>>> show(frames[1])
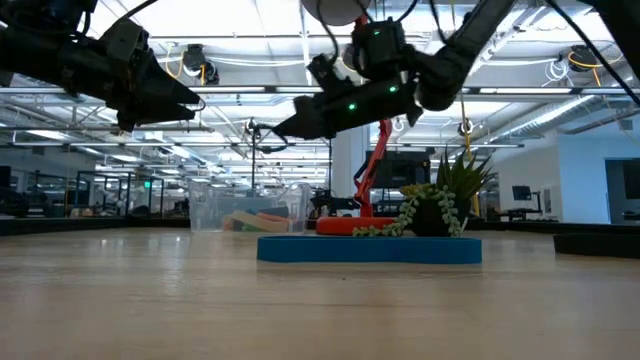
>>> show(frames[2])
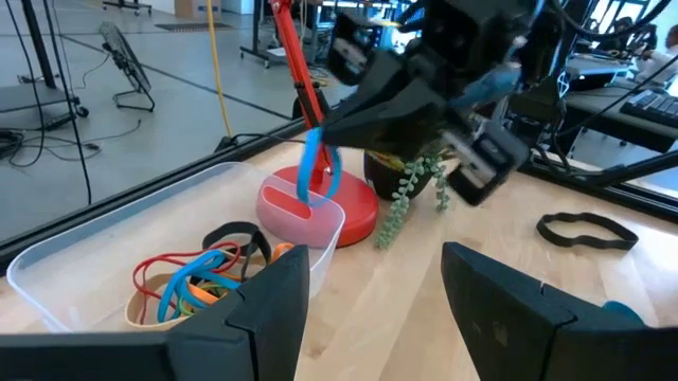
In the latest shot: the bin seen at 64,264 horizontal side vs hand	Left.
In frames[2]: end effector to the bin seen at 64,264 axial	16.6 cm.
